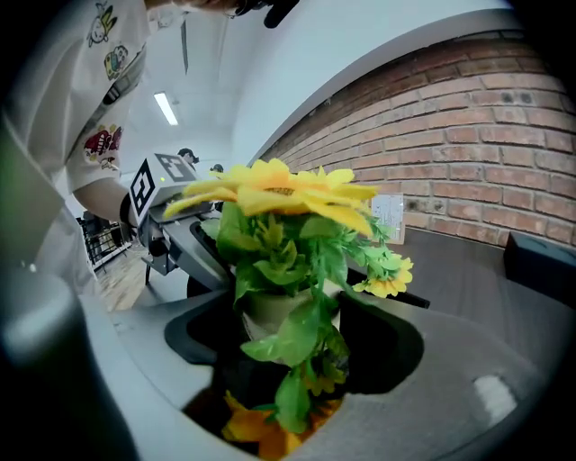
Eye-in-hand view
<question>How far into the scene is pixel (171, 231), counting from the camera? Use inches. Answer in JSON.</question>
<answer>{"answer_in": 4.4}</answer>
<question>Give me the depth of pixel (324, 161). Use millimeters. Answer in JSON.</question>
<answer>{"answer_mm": 782}</answer>
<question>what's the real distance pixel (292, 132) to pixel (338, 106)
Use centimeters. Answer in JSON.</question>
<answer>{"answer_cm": 49.2}</answer>
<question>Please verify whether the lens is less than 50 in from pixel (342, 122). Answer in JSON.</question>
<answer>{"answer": true}</answer>
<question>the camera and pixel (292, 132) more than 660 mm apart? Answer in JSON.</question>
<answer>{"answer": true}</answer>
